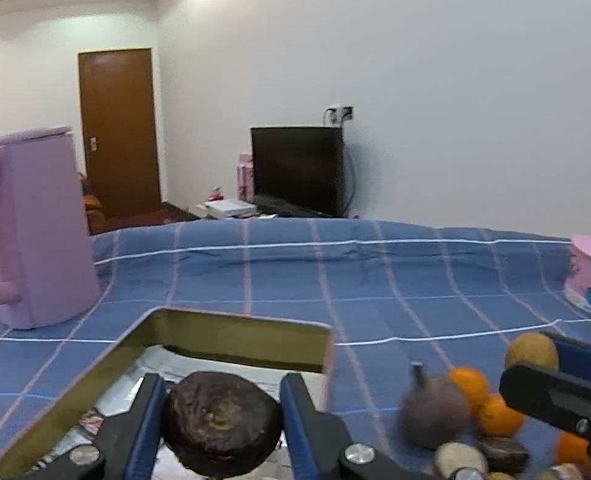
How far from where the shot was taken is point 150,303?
39.4cm

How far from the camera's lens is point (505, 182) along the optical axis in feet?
3.86

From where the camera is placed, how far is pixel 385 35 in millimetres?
1474

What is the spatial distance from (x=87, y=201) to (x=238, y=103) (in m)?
1.61

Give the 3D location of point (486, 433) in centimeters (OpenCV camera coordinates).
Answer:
(13.8, 12.3, 20.8)

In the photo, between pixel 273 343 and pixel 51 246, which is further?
pixel 51 246

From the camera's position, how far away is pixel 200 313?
0.29 metres

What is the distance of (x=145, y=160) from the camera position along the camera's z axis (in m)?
4.19

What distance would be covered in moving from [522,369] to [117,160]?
4513 mm

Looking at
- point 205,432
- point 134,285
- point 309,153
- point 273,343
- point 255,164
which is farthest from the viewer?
point 255,164

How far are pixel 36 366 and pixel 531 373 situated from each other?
1.156 ft

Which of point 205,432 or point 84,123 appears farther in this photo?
point 84,123

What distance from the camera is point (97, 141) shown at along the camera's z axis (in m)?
3.76

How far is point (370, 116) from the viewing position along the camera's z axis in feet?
5.49

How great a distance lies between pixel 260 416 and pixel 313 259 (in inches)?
14.61

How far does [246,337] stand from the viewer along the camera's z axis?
286 millimetres

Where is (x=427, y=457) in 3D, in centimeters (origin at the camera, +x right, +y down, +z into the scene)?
(9.2, 13.3, 20.1)

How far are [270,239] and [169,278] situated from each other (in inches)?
5.38

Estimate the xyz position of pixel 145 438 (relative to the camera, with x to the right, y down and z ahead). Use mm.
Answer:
(-36, 49, 78)

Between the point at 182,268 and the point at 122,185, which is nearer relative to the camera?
the point at 182,268

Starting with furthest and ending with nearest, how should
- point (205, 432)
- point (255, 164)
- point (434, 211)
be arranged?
point (255, 164)
point (434, 211)
point (205, 432)

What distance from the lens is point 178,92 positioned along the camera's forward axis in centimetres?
360.6

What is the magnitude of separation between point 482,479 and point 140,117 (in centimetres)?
463.7
